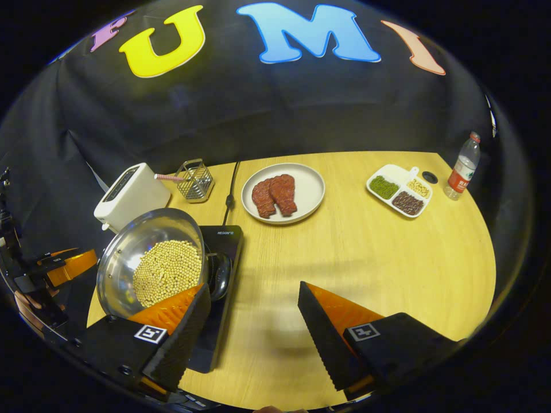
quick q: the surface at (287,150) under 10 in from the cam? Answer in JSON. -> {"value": false}
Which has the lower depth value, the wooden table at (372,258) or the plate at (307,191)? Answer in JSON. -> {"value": "wooden table"}
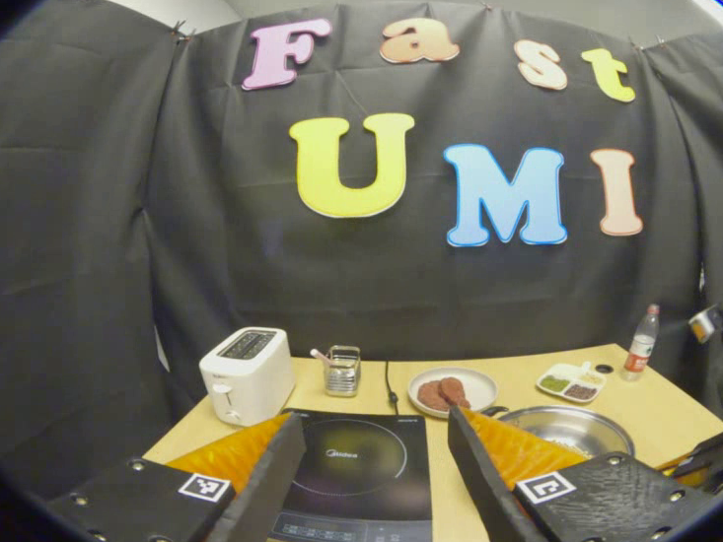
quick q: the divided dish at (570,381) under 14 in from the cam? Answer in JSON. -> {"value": false}
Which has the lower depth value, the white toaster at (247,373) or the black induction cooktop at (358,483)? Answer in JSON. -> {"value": "black induction cooktop"}
